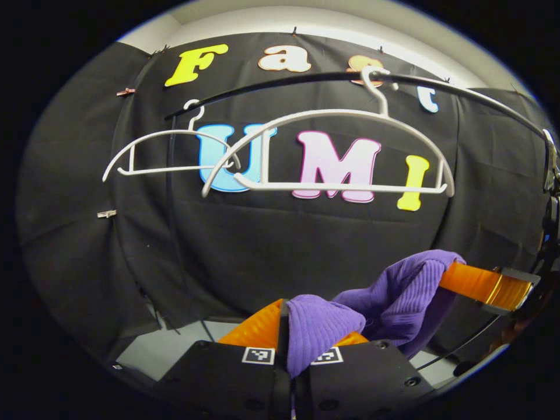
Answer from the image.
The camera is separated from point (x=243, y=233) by 30.5 inches.
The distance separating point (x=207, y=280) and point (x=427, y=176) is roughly 49.6 inches.
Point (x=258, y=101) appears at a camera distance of 25.1 inches.
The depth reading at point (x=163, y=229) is 31.5 inches.
